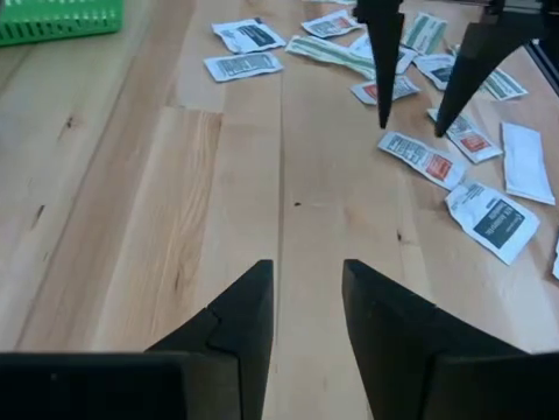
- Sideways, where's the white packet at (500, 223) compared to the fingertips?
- 14.2 cm right or so.
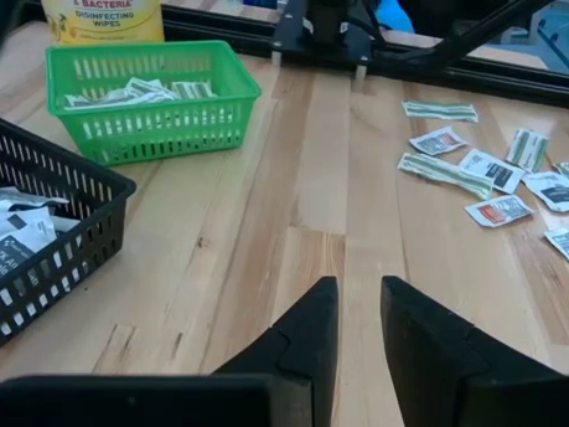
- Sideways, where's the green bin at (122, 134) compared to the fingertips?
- 16.7 cm left or so.
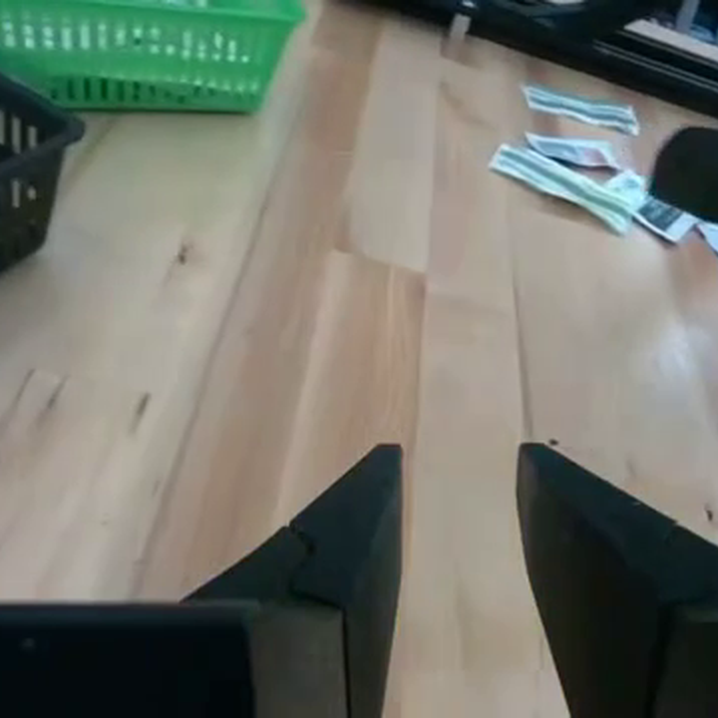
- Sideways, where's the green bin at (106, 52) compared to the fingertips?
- 14.4 cm left or so.
